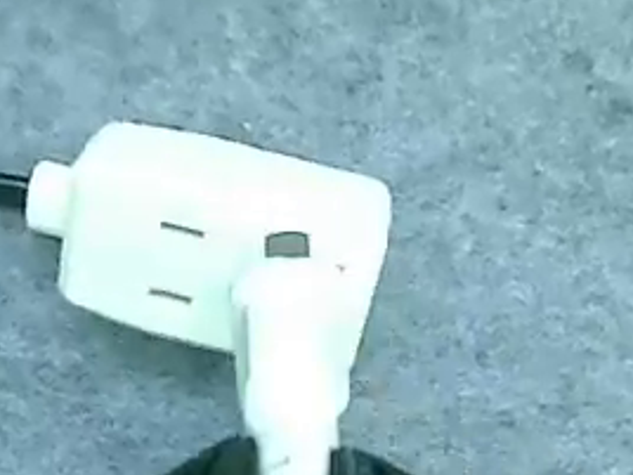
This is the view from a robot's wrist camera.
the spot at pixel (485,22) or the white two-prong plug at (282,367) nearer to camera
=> the white two-prong plug at (282,367)
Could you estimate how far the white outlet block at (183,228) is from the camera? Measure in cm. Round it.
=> 17 cm
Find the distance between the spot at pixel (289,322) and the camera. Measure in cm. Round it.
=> 14 cm
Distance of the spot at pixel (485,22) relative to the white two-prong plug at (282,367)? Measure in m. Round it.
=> 0.07 m
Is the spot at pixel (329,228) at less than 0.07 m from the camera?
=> no
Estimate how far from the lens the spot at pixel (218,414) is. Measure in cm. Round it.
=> 20 cm
